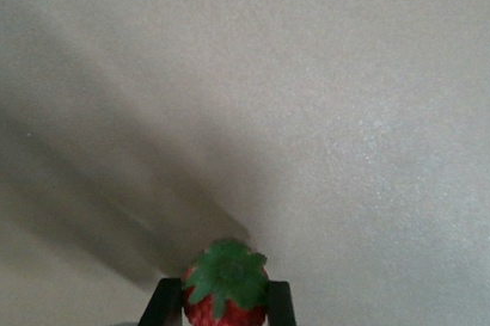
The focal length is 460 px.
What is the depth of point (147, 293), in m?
0.169
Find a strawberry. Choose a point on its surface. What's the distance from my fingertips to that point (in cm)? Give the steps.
Where the fingertips would meet: pixel (222, 324), depth: about 16.4 cm
Strawberry: pixel (225, 281), depth: about 14.9 cm
Forward = object depth - fingertip depth = 14.9 - 16.4 = -1.5 cm
Right of the fingertips: about 0.2 cm
Down from the fingertips: about -2.0 cm
Straight-line distance = sqrt(forward^2 + right^2 + down^2) = sqrt((-1.5)^2 + 0.2^2 + (-2.0)^2) = 2.5 cm
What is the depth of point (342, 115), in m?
0.157
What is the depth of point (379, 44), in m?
0.152
